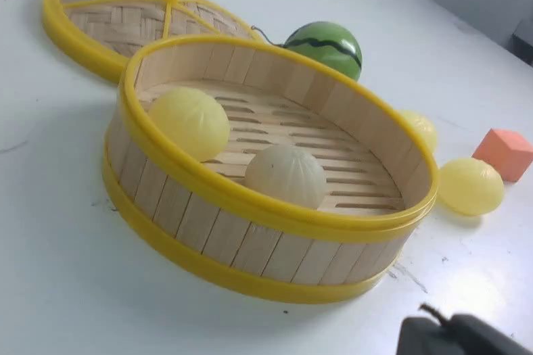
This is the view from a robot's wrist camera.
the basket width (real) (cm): 19.6
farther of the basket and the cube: cube
